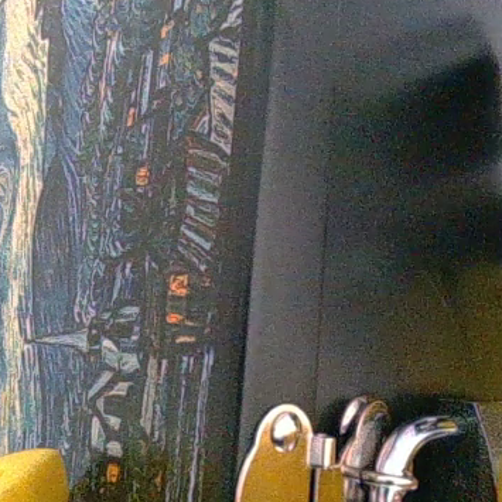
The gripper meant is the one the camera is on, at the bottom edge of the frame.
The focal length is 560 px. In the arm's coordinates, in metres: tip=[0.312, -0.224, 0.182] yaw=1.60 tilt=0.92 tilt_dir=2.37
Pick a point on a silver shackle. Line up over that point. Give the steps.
Silver shackle: pixel (398, 494)
Going straight down, the gripper lands at: (280, 479)
Gap right in the image ≈ 0.006 m
Gap up in the image ≈ 0.000 m
Image right, in the arm's axes = (cos(yaw), sin(yaw)) = (cos(1.60), sin(1.60)) = (-0.029, 1.000)
Image up, in the arm's axes = (-sin(yaw), cos(yaw)) = (-1.000, -0.029)
Move = gap right · image right + gap up · image up = 0.006 · (-0.029, 1.000) + 0.000 · (-1.000, -0.029) = (0.000, 0.006) m
New position = tip + move = (0.312, -0.224) + (0.000, 0.006) = (0.312, -0.218) m
Length of the move = √(0.000² + 0.006²) = 0.006 m
Already lined up (within 0.02 m)? 0.006 < 0.02, so yes
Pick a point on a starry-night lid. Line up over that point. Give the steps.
Starry-night lid: pixel (71, 253)
Going straight down, the gripper lands at: (280, 479)
Gap right in the image ≈ -0.023 m
Gap up in the image ≈ 0.041 m
Image right, in the arm's axes = (cos(yaw), sin(yaw)) = (cos(1.60), sin(1.60)) = (-0.029, 1.000)
Image up, in the arm's axes = (-sin(yaw), cos(yaw)) = (-1.000, -0.029)
Move = gap right · image right + gap up · image up = -0.023 · (-0.029, 1.000) + 0.041 · (-1.000, -0.029) = (-0.040, -0.024) m
New position = tip + move = (0.312, -0.224) + (-0.040, -0.024) = (0.272, -0.248) m
Length of the move = √((-0.040)² + (-0.024)²) = 0.047 m
Already lined up (within 0.02 m)? 0.047 ≥ 0.02, so no
